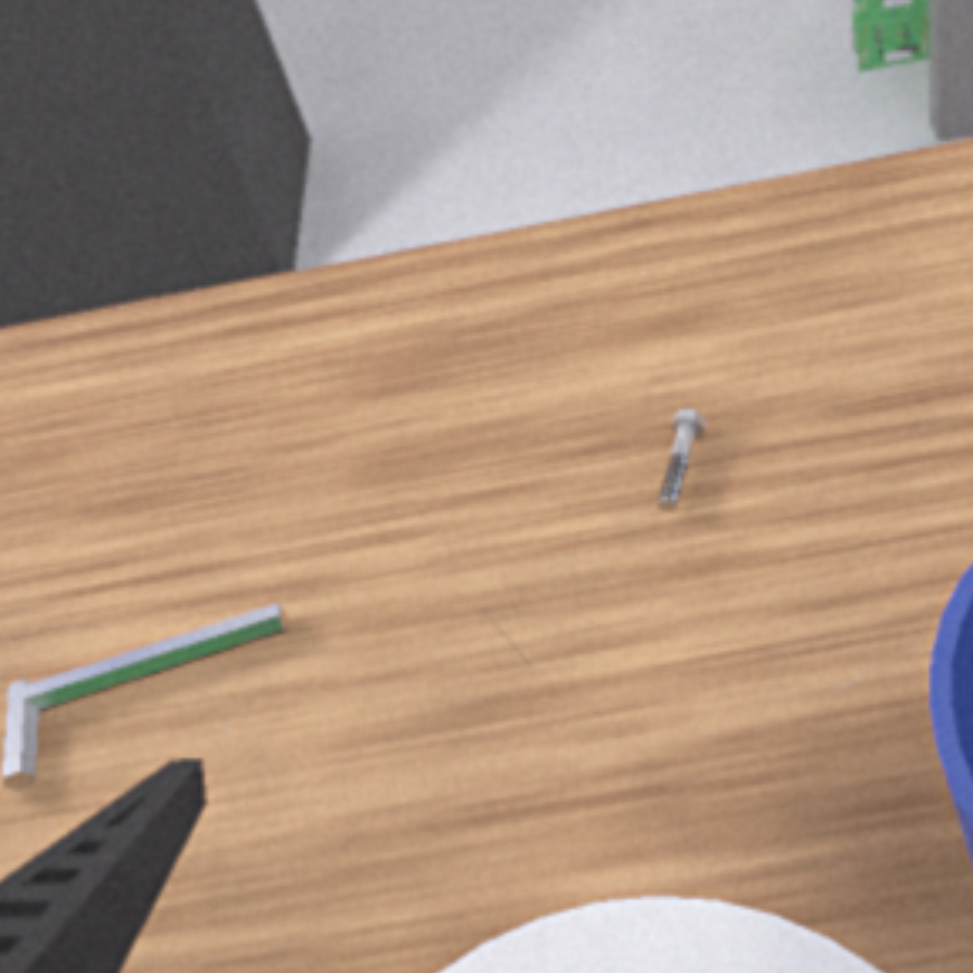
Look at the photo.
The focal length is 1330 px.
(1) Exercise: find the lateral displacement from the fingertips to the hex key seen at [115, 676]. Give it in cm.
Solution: left 12 cm
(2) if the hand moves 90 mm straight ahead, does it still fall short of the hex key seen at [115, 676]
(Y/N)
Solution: Y
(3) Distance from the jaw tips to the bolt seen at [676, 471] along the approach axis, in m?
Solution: 0.17 m
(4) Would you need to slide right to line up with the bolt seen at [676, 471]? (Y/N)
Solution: Y
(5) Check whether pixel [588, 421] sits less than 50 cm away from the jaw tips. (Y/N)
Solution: Y
